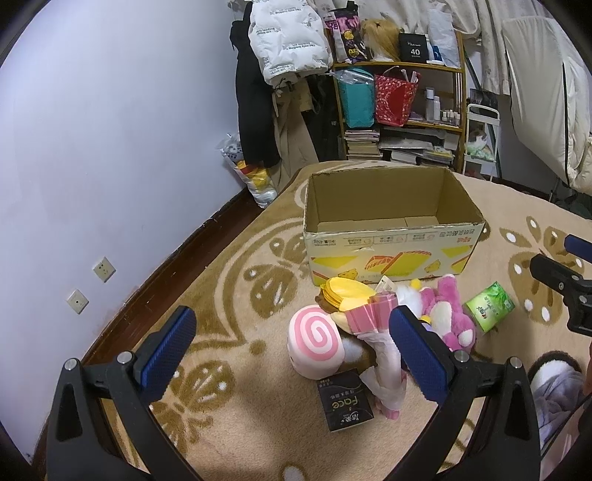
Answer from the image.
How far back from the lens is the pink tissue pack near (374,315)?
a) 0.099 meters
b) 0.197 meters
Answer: b
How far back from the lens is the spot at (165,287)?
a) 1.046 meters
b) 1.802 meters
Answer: a
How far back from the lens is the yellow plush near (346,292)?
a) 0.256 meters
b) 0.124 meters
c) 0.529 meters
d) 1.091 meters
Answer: a
